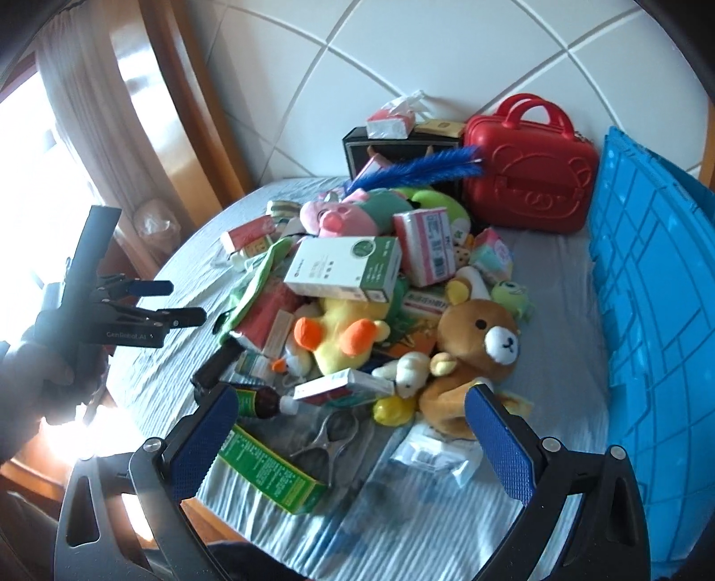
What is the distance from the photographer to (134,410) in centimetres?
42.2

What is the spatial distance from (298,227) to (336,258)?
0.146 meters

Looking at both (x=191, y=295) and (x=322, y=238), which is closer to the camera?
(x=322, y=238)

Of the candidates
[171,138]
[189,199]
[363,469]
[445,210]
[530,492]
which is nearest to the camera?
[530,492]

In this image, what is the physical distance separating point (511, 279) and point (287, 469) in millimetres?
475

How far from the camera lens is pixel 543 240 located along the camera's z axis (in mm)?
504

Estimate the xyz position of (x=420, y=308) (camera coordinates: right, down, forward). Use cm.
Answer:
(10.1, 0.8, 41.3)

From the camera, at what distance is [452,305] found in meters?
0.350

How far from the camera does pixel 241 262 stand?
0.588 m

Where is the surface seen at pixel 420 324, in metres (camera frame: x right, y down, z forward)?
(0.096, 0.030, 0.392)

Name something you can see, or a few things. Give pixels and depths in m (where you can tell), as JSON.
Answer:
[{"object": "blue crate", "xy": [647, 305]}, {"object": "yellow duck plush", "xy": [344, 330], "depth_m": 0.344}, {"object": "white-and-green box", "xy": [344, 268], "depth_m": 0.336}, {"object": "brown teddy bear", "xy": [482, 338], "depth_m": 0.292}, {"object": "green carton", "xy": [268, 469], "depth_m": 0.284}, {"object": "red case", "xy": [531, 178], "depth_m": 0.423}]

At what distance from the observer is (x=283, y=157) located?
88.9 cm

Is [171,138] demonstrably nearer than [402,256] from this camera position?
No

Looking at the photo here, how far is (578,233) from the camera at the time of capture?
1.624ft

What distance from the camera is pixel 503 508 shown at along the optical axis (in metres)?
0.235

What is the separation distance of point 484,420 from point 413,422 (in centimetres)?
27.1

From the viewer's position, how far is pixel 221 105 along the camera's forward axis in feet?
2.500

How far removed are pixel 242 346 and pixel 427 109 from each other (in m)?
0.683
